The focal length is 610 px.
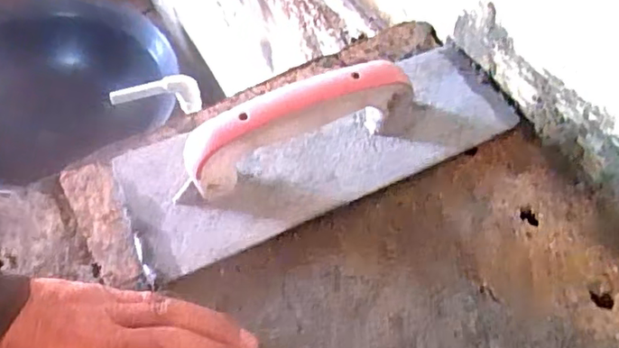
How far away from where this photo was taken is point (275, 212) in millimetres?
407

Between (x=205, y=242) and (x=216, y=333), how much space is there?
0.071m

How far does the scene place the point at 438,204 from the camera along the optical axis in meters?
0.411

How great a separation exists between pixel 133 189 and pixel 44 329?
13.0 centimetres

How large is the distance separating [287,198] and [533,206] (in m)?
0.166

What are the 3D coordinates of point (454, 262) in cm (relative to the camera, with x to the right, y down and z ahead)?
(9.3, 5.7, 38.9)

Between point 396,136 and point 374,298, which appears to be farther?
point 396,136

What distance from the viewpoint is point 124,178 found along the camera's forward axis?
42.8 cm

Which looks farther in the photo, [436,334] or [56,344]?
[436,334]

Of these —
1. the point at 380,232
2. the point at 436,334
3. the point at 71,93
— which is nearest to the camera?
the point at 436,334

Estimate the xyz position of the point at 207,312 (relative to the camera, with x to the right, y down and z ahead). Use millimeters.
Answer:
(-59, 80, 348)

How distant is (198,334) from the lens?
0.332 m

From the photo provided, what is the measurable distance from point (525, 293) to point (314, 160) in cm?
16.3

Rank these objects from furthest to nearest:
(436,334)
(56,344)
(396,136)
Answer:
(396,136) > (436,334) > (56,344)

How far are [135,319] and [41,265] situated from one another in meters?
0.105

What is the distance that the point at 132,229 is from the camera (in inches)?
15.68

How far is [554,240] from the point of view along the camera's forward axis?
395 mm

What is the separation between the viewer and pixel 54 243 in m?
0.402

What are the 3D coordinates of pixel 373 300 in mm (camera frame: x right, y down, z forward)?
(39, 78, 373)

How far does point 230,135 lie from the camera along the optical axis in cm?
37.3

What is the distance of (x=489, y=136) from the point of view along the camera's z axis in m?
0.435

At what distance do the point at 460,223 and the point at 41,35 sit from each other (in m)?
1.422

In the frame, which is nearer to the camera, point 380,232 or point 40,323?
point 40,323
